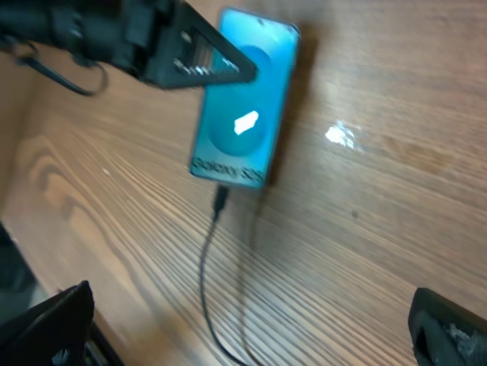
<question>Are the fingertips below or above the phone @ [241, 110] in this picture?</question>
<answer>below</answer>
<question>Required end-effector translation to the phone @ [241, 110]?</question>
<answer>1.0 centimeters left / 0.9 centimeters up / 21.4 centimeters forward</answer>
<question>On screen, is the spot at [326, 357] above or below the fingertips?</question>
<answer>below</answer>
